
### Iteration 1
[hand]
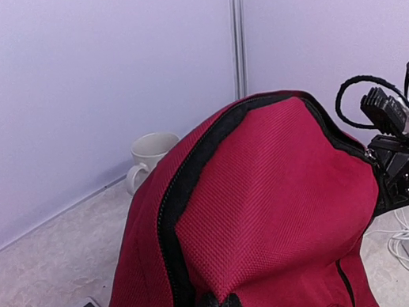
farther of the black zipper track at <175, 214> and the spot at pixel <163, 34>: The spot at pixel <163, 34>.

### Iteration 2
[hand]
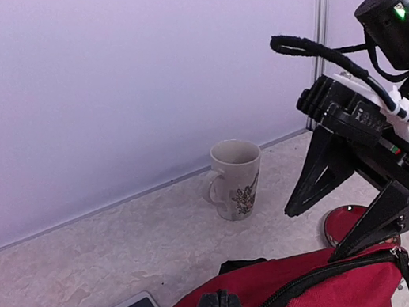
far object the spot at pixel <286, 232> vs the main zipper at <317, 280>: The spot at pixel <286, 232>.
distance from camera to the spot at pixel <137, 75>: 54.7 centimetres.
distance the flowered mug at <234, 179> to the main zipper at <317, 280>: 33.4 centimetres.
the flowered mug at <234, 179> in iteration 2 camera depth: 48.1 centimetres.

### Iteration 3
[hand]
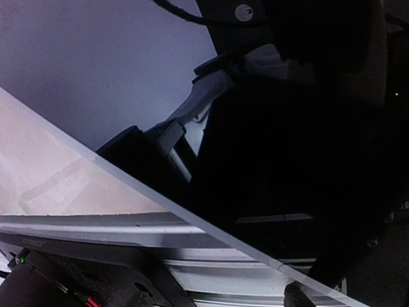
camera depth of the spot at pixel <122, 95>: 6.9 centimetres.
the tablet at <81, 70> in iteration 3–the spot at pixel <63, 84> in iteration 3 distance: 1.0 centimetres.
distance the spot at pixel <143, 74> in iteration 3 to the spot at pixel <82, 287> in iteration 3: 13.5 centimetres.

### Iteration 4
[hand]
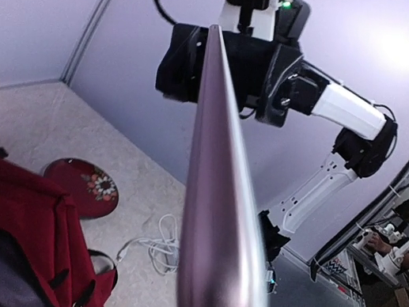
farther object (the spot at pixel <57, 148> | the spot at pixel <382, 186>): The spot at pixel <382, 186>.
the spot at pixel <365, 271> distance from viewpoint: 109.1 centimetres.

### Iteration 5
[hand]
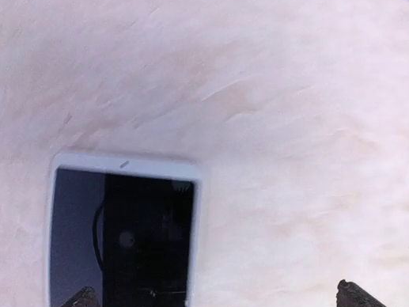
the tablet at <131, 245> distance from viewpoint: 19.4 centimetres.
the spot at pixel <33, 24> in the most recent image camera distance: 22.5 centimetres.
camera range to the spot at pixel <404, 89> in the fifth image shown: 23.9 centimetres.
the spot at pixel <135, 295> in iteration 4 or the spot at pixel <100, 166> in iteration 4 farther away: The spot at pixel <100, 166> in iteration 4.
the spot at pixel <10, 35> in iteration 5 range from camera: 22.1 centimetres.
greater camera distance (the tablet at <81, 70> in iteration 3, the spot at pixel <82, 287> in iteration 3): The spot at pixel <82, 287> in iteration 3.
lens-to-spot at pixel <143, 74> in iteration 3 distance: 6.3 centimetres.
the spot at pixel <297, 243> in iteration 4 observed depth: 80.4 centimetres.
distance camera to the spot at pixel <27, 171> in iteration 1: 50.7 centimetres.
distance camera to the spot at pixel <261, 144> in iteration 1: 12.4 centimetres.
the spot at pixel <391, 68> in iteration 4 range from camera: 59.1 centimetres.
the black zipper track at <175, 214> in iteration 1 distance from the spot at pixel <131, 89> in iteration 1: 59.4 centimetres.
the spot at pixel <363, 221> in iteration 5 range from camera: 21.0 centimetres.
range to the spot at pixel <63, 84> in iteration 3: 7.4 centimetres.
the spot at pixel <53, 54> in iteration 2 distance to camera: 43.9 centimetres.
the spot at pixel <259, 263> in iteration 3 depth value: 8.6 centimetres.
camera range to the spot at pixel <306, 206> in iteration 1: 13.4 centimetres.
